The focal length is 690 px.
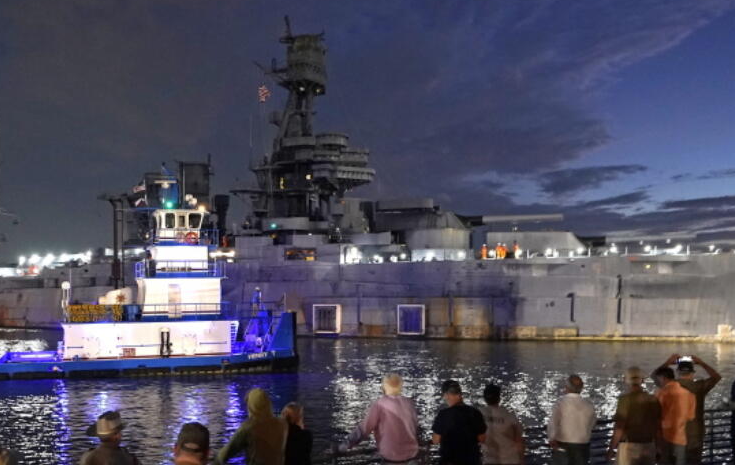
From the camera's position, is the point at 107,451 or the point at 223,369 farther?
the point at 223,369

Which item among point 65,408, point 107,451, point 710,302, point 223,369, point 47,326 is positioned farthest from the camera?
point 47,326

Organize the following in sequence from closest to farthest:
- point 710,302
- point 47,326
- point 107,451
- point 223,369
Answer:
point 107,451 < point 223,369 < point 710,302 < point 47,326

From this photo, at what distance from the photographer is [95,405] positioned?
2561cm

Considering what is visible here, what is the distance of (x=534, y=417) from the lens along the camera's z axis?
23.6 metres

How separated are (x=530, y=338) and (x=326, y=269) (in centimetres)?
1604

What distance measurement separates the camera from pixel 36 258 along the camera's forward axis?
7357 cm

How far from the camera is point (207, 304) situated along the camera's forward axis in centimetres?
3423

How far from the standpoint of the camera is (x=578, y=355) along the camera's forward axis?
43159 millimetres

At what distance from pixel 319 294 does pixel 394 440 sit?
47.6 m

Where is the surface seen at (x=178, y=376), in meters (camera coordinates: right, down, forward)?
(-9.15, 6.96, 32.47)

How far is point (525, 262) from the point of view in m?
51.8

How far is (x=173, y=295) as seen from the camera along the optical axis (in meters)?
34.4

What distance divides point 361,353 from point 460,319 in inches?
448

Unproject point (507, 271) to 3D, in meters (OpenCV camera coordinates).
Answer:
(10.18, 2.88, 51.96)

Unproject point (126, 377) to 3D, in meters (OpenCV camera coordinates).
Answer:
(-11.66, 7.01, 32.26)

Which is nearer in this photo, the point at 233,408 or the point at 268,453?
the point at 268,453

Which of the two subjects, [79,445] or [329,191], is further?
[329,191]

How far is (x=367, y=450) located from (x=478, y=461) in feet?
3.93

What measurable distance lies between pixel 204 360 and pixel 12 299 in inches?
1689

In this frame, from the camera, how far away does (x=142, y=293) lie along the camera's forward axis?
3415 cm

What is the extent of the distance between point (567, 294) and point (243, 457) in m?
37.7

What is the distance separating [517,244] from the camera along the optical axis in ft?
188
